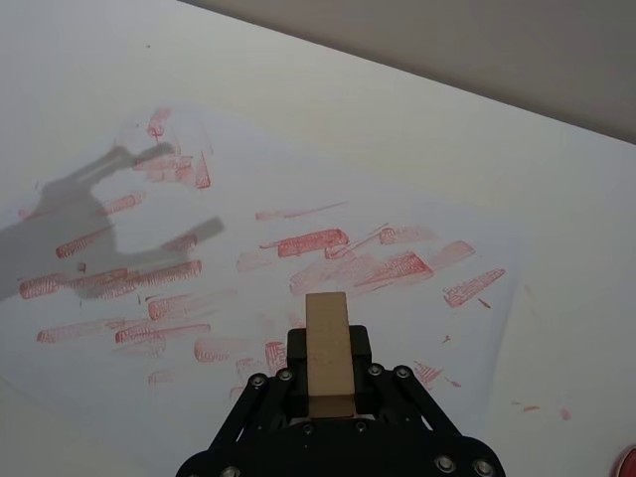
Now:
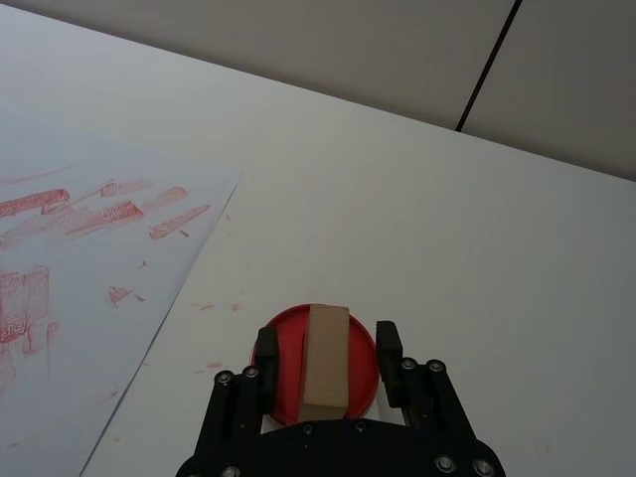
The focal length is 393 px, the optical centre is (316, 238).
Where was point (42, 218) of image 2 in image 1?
[327, 263]
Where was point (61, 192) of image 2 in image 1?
[339, 233]
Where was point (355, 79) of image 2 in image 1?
out of view
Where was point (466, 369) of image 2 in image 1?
out of view
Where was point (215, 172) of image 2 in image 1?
[502, 227]
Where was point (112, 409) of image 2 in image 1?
out of view
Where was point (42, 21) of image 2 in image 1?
[289, 38]
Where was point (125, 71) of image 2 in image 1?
[379, 95]
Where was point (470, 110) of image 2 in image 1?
out of view
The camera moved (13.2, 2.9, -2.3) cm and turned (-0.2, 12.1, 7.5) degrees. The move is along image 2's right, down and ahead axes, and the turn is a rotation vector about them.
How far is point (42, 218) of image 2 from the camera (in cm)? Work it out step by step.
Same point in image 1: (327, 263)
Lens distortion: small
Corrected for the turn = (327, 263) rotated by (0.2, -12.1, -7.5) degrees = (247, 266)
Disparity in x = 247 - 42 = 205 px
Pixels from centre = 247 - 316 = -69 px
Depth = (focal length * move right - pixels from centre * move ahead) / disparity = (393 * 13.2 - (-69) * (-2.3)) / 205 = (5187.6 - 158.7) / 205 = 5028.9 / 205 = 24.5 cm
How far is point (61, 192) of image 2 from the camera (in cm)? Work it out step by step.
Same point in image 1: (339, 233)
Lens distortion: small
Corrected for the turn = (339, 233) rotated by (0.2, -12.1, -7.5) degrees = (255, 234)
Disparity in x = 255 - 61 = 194 px
Pixels from centre = 255 - 316 = -61 px
Depth = (focal length * move right - pixels from centre * move ahead) / disparity = (393 * 13.2 - (-61) * (-2.3)) / 194 = (5187.6 - 140.3) / 194 = 5047.3 / 194 = 26.0 cm
